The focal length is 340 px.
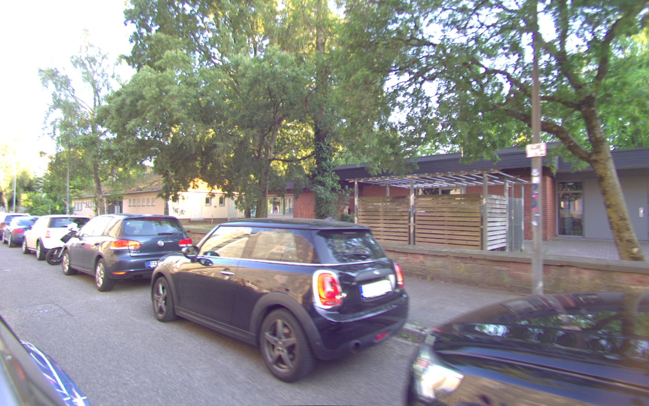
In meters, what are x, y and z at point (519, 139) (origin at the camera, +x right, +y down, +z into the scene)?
(5.43, -1.65, 9.18)

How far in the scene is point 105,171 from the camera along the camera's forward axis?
2789 centimetres

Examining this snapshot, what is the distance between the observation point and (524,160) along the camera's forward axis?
14.3 metres

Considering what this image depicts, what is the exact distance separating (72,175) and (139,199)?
1061 cm

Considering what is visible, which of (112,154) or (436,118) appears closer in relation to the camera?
(436,118)

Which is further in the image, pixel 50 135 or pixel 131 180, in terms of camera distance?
pixel 131 180

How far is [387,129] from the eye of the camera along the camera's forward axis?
8.87 metres

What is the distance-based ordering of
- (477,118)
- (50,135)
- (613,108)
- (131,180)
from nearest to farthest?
(477,118)
(613,108)
(50,135)
(131,180)

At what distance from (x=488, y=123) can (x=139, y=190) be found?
37.2 meters

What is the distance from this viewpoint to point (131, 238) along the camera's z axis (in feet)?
20.7

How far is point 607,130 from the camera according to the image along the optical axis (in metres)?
6.39

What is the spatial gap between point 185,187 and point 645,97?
14.9m

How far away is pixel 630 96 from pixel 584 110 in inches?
31.9

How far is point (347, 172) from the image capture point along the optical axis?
20.4 metres

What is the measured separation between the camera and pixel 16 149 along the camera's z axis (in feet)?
189

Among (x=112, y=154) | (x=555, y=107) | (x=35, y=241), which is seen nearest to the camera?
(x=555, y=107)

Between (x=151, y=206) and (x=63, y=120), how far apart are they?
33.9ft

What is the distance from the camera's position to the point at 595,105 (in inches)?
250

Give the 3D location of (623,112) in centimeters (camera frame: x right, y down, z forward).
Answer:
(645, -185, 716)

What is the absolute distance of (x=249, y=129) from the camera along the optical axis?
11.2 m

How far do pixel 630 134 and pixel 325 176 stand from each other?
38.8 meters

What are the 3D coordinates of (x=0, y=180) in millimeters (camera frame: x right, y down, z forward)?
(-51555, -3401, 54529)

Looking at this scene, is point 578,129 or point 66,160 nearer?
point 578,129
